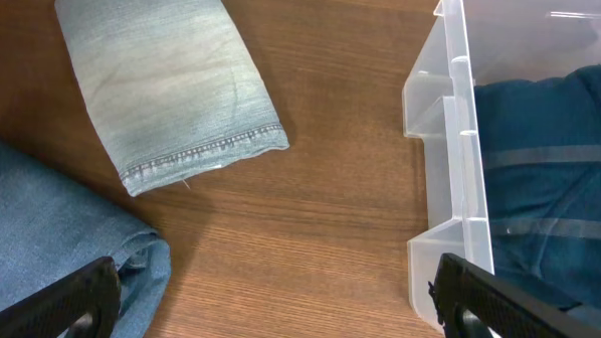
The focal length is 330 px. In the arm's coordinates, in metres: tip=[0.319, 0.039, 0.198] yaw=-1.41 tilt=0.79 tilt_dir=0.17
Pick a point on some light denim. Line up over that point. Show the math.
Light denim: at (184, 118)
Where the gripper would land: (280, 272)
Error right in the picture: about -0.087 m
Error up in the picture: about 0.130 m
Picture right, in the arm's axes = (cos(yaw), sin(yaw)) = (cos(-1.41), sin(-1.41)) = (0.160, -0.987)
Picture up, in the arm's axes = (-sin(yaw), cos(yaw)) = (0.987, 0.160)
Move = error right * picture right + error up * picture up = -0.087 * (0.160, -0.987) + 0.130 * (0.987, 0.160) = (0.114, 0.107) m
Goal = tip + move = (0.319, 0.039) + (0.114, 0.107) = (0.433, 0.146) m
Length of the move = sqrt(0.114^2 + 0.107^2) = 0.156 m
Lined up to begin with (within 0.02 m)? 0.156 >= 0.02, so no
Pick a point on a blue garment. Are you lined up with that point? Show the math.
Blue garment: at (39, 226)
Where the gripper would land: (280, 272)
Error right in the picture: about -0.185 m
Error up in the picture: about 0.030 m
Picture right, in the arm's axes = (cos(yaw), sin(yaw)) = (cos(-1.41), sin(-1.41)) = (0.160, -0.987)
Picture up, in the arm's axes = (-sin(yaw), cos(yaw)) = (0.987, 0.160)
Move = error right * picture right + error up * picture up = -0.185 * (0.160, -0.987) + 0.030 * (0.987, 0.160) = (0.000, 0.187) m
Goal = tip + move = (0.319, 0.039) + (0.000, 0.187) = (0.319, 0.226) m
Length of the move = sqrt(0.000^2 + 0.187^2) = 0.187 m
Lined up (within 0.02 m)? 0.187 >= 0.02, so no
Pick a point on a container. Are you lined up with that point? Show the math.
Container: at (517, 27)
Where the gripper would land: (280, 272)
Error right in the picture: about 0.202 m
Error up in the picture: about 0.200 m
Picture right, in the arm's axes = (cos(yaw), sin(yaw)) = (cos(-1.41), sin(-1.41)) = (0.160, -0.987)
Picture up, in the arm's axes = (-sin(yaw), cos(yaw)) = (0.987, 0.160)
Move = error right * picture right + error up * picture up = 0.202 * (0.160, -0.987) + 0.200 * (0.987, 0.160) = (0.230, -0.167) m
Goal = tip + move = (0.319, 0.039) + (0.230, -0.167) = (0.549, -0.128) m
Length of the move = sqrt(0.230^2 + (-0.167)^2) = 0.284 m
Lined up (within 0.02 m)? 0.284 >= 0.02, so no
